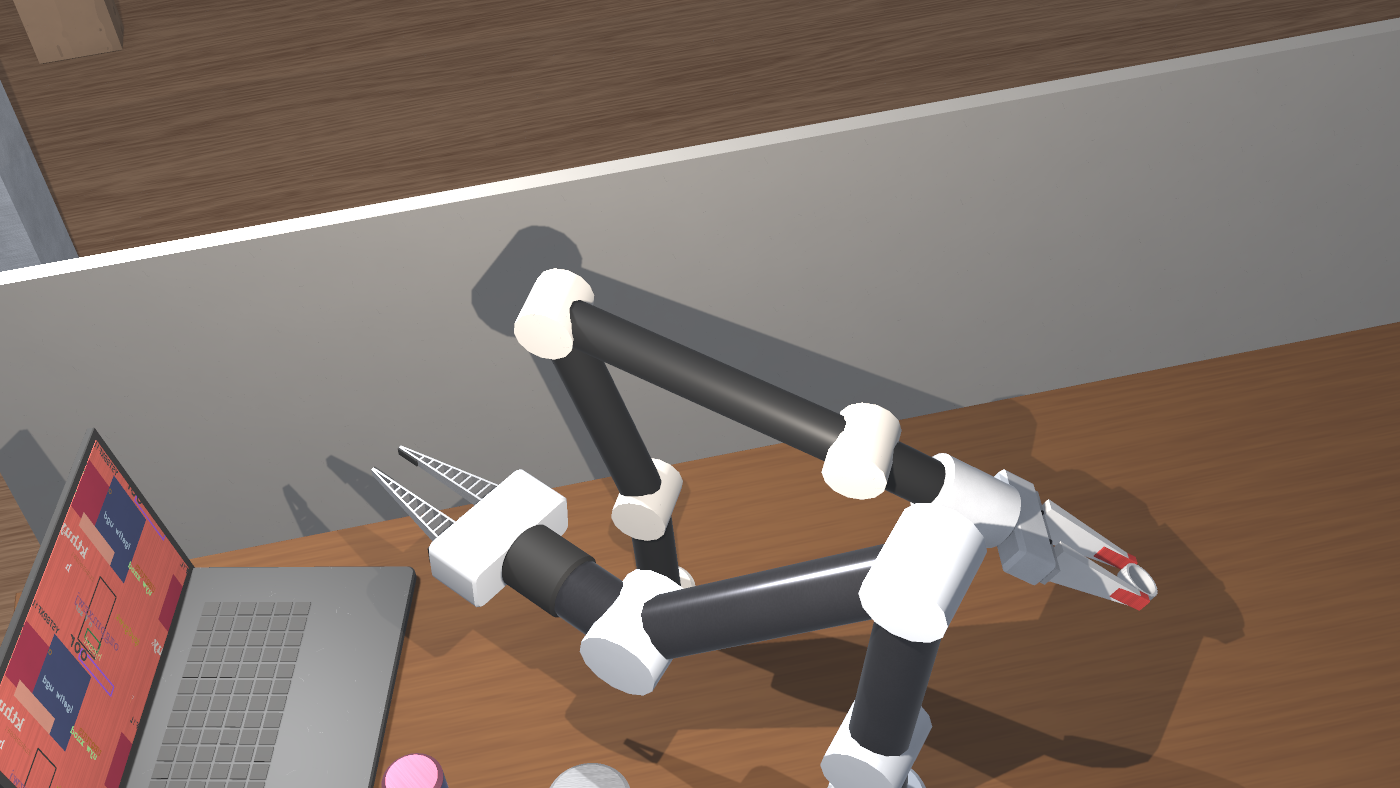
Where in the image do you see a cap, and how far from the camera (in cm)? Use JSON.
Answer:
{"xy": [1138, 579], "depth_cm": 154.2}

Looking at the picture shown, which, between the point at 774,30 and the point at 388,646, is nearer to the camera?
the point at 388,646

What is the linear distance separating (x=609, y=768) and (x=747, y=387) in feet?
1.185

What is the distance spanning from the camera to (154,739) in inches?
66.39

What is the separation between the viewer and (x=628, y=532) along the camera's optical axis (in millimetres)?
1636

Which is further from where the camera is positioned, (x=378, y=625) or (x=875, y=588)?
(x=378, y=625)

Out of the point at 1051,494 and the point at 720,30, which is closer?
the point at 1051,494

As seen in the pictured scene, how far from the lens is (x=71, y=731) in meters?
1.580

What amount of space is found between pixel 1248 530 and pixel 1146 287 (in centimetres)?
37.5

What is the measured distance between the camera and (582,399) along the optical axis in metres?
1.529

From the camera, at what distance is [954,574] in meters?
1.264

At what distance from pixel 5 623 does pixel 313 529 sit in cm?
82.7

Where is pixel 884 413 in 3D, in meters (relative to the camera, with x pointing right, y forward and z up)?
(0.147, 1.399, -0.016)

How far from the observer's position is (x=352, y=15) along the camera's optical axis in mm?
3672

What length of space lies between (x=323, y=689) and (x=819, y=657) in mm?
485

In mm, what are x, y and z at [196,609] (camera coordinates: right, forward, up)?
(-514, 1792, -220)

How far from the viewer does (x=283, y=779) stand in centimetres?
164.4

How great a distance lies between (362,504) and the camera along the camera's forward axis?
2046mm
